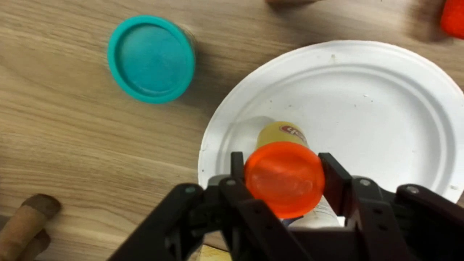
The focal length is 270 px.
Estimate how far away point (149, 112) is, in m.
0.227
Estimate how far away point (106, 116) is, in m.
0.231
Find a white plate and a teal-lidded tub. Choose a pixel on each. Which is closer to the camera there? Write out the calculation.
White plate: pixel (369, 120), depth ≈ 21.7 cm
Teal-lidded tub: pixel (152, 60), depth ≈ 15.9 cm
Depths: 15.9 < 21.7
Closer: teal-lidded tub
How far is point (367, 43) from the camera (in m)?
0.177
